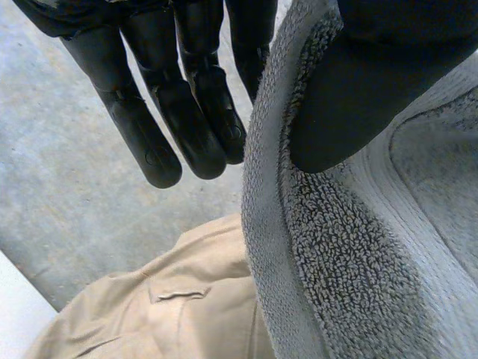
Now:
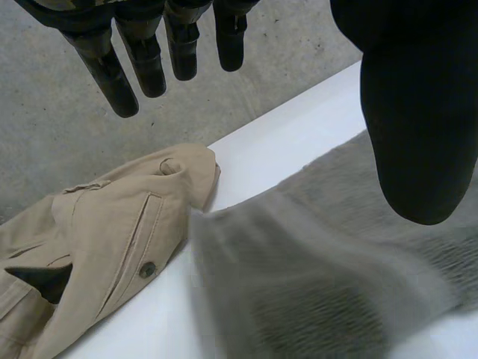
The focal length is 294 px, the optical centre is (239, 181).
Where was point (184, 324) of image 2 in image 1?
out of view
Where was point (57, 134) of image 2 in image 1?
[110, 207]
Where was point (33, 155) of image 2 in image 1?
[85, 231]
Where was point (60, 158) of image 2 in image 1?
[111, 232]
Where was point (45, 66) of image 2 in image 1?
[100, 143]
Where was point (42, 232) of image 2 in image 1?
[100, 316]
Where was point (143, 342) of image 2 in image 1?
out of view
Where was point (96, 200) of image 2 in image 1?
[203, 313]
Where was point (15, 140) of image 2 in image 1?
[69, 217]
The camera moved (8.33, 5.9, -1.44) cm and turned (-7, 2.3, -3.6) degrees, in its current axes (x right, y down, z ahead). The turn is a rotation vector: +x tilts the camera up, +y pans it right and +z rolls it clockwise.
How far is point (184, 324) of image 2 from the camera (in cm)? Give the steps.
Match in image 1: out of view, so can't triangulate
Depth ≈ 20.7 cm
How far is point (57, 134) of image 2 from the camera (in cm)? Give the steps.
Match in image 1: (110, 207)
Lens distortion: small
With the camera's turn undone = (110, 207) rotated by (7, -2.3, 3.6) degrees = (96, 163)
Shift in x = 96 - 57 = 39 px
Pixels from centre = 96 - 239 = -143 px
Depth = (focal length × move right - pixels from centre × move ahead) / shift = (294 × 8.33 - (-143) × (-1.44)) / 39 = (2449.02 - 205.92) / 39 = 2243.1 / 39 = 57.5 cm
